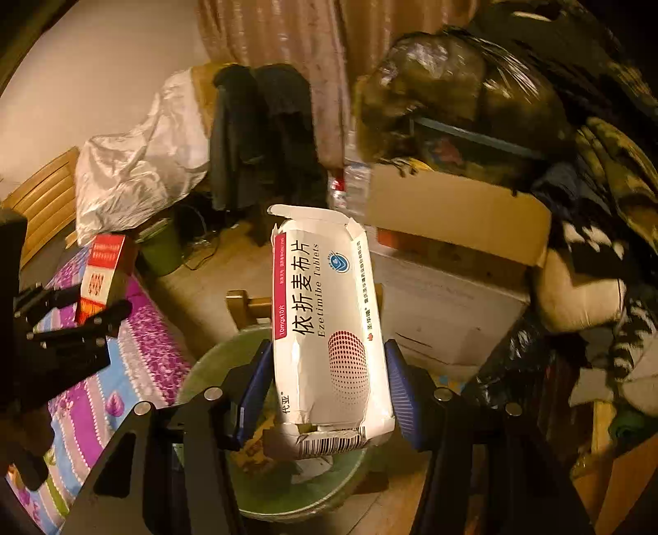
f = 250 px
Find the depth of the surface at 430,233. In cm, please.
about 45.7 centimeters

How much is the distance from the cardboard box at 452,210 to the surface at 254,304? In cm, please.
about 39.8 centimeters

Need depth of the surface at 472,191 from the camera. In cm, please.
about 40.2 centimeters

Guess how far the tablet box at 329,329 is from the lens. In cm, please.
about 11.1 centimeters

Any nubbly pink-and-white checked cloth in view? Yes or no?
no

